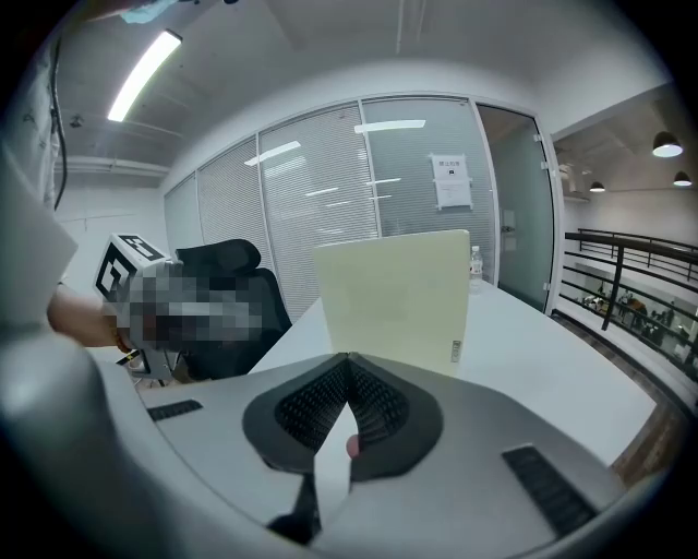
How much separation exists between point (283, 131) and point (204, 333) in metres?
1.88

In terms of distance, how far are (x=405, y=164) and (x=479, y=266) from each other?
1.09m

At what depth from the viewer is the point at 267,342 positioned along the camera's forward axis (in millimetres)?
634

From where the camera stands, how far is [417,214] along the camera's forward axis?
1.32 m

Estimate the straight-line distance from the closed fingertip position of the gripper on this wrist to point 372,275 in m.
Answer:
0.14

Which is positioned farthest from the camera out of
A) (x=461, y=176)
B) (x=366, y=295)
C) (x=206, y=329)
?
(x=461, y=176)

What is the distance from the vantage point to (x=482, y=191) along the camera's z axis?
3.793ft

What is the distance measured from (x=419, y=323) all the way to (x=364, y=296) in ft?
0.31

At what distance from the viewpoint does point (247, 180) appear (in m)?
1.48

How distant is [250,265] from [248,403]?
72.7 cm

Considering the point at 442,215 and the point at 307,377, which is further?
the point at 442,215

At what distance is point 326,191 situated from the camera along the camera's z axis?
54.66 inches

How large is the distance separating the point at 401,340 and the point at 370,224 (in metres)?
1.30

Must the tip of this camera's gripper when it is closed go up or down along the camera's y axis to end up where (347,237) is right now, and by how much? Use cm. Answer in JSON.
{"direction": "up", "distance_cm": 39.2}

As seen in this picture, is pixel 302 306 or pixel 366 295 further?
pixel 302 306

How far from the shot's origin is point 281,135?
1.31 metres

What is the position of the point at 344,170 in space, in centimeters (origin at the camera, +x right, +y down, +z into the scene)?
(-5.9, -92.4, 132.1)

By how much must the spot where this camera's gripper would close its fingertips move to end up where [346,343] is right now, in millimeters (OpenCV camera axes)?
(-1, 67, 175)

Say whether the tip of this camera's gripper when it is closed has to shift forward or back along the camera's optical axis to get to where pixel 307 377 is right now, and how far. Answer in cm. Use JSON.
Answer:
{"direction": "back", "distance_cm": 3.1}

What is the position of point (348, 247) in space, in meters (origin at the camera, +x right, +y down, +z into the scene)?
(-0.004, -0.044, 0.253)

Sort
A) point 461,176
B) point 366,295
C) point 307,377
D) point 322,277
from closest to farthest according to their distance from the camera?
point 307,377 → point 366,295 → point 322,277 → point 461,176

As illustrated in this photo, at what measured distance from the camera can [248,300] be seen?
625 millimetres

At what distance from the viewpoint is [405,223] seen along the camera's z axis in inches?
53.24

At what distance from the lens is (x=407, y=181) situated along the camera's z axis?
1.27 m

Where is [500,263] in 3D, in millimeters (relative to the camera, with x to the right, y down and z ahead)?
(1482, -117, 1313)

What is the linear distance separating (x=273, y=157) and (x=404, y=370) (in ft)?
6.47

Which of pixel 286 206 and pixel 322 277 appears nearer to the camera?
pixel 322 277
